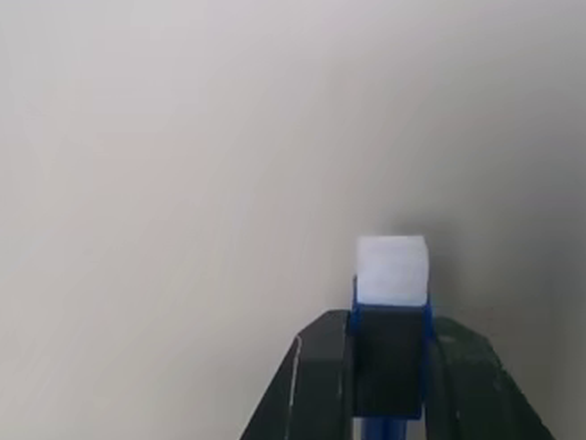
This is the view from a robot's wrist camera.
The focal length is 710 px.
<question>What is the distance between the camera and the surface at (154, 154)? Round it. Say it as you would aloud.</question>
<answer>Thirteen centimetres</answer>
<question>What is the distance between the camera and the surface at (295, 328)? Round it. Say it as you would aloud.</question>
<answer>Fourteen centimetres</answer>
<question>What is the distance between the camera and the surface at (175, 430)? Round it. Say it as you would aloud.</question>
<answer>Fourteen centimetres</answer>
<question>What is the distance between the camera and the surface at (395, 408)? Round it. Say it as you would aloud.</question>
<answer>Twelve centimetres</answer>
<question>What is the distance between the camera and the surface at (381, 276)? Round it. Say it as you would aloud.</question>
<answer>Eleven centimetres</answer>
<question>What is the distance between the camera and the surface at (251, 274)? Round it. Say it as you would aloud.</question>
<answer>Thirteen centimetres</answer>
